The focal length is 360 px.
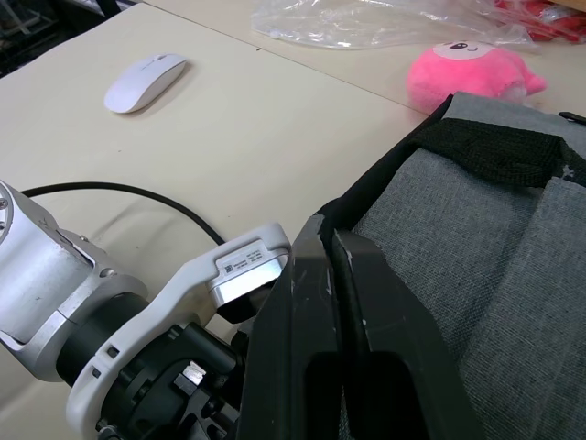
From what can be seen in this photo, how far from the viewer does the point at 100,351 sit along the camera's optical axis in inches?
5.44

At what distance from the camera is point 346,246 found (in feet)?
0.264

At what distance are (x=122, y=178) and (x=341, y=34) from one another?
287mm

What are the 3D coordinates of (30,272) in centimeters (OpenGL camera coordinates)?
(-11.9, -2.4, -16.2)

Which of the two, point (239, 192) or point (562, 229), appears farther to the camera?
point (239, 192)

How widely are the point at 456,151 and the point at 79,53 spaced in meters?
0.589

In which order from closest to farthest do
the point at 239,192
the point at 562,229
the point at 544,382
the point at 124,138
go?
the point at 544,382 → the point at 562,229 → the point at 239,192 → the point at 124,138

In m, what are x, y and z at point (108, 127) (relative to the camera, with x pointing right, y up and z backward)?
(-0.205, 0.101, -0.395)

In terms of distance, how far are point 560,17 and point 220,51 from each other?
1.209ft

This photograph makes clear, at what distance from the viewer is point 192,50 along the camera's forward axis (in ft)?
1.547

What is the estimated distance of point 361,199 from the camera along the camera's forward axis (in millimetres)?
111

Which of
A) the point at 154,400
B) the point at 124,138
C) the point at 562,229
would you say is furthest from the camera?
the point at 124,138

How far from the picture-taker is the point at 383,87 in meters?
0.356

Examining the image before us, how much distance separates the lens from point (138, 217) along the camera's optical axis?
303 millimetres

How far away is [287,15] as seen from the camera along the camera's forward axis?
0.448 meters

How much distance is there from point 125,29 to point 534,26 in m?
0.544

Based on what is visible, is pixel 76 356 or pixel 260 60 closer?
pixel 76 356

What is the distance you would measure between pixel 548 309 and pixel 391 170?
0.062 m

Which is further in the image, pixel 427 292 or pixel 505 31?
pixel 505 31

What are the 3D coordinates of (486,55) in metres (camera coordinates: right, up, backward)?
(0.145, 0.123, -0.269)

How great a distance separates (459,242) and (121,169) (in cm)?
32.7

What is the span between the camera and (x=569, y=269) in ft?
0.303

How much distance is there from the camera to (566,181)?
0.110 meters
